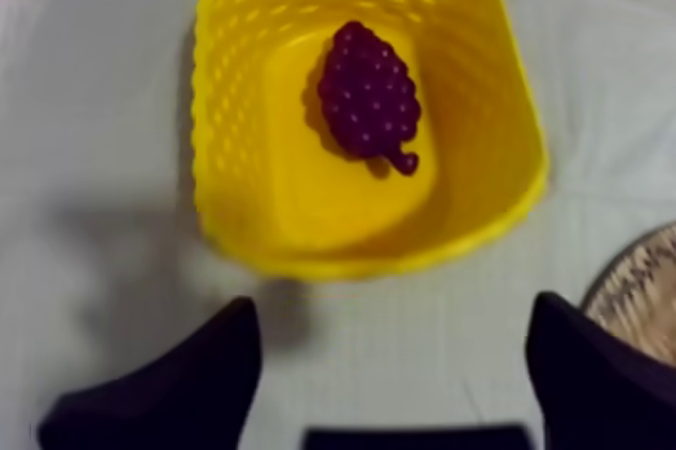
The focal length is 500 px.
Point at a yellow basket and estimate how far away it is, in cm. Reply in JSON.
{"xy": [491, 82], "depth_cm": 31.0}
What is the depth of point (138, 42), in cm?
39.0
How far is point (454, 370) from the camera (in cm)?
34.6
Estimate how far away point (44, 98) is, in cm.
37.1
